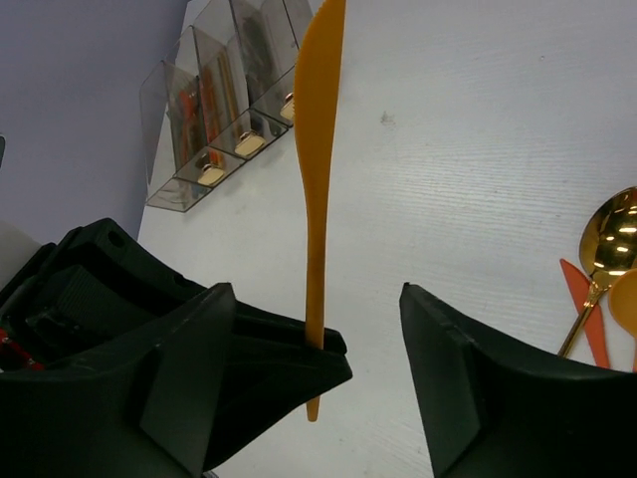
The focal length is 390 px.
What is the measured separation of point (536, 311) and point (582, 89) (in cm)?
16.6

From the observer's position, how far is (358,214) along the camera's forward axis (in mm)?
396

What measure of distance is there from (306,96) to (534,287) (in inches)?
9.58

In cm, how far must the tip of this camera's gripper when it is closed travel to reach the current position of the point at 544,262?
21.4

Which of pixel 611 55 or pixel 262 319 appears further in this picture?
pixel 611 55

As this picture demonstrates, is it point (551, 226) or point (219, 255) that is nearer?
point (551, 226)

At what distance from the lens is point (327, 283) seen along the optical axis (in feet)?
1.335

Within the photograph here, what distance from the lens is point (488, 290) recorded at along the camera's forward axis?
305mm

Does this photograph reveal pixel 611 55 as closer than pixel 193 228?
Yes

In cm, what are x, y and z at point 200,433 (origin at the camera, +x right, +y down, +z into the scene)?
(-3.2, 5.5, 10.8)

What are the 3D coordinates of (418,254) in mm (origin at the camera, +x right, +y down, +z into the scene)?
(92, 15, 347)

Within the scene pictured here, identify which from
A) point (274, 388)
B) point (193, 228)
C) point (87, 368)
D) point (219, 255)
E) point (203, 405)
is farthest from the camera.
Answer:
point (193, 228)

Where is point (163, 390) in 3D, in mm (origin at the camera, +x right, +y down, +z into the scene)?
(-32, 33, 83)

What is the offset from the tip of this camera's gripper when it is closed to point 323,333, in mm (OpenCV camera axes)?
(4, 21, 25)

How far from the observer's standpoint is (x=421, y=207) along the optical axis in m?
0.353

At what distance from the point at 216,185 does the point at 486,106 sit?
36.8 cm

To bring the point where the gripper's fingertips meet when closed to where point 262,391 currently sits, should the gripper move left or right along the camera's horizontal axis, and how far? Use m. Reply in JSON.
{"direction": "left", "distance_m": 0.022}

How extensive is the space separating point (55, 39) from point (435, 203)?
641 millimetres

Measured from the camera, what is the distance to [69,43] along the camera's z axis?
0.621 m

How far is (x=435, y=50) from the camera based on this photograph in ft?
1.209

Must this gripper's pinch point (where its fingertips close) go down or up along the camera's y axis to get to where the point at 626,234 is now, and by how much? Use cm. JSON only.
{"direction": "up", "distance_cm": 2.3}

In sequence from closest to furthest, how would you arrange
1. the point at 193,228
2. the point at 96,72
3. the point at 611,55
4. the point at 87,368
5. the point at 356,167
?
the point at 87,368
the point at 611,55
the point at 356,167
the point at 193,228
the point at 96,72

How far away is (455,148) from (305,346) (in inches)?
9.63

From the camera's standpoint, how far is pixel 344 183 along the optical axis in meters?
0.414

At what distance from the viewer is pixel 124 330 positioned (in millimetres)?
131

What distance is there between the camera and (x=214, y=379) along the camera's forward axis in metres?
0.122

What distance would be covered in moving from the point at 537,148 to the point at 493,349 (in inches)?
10.59
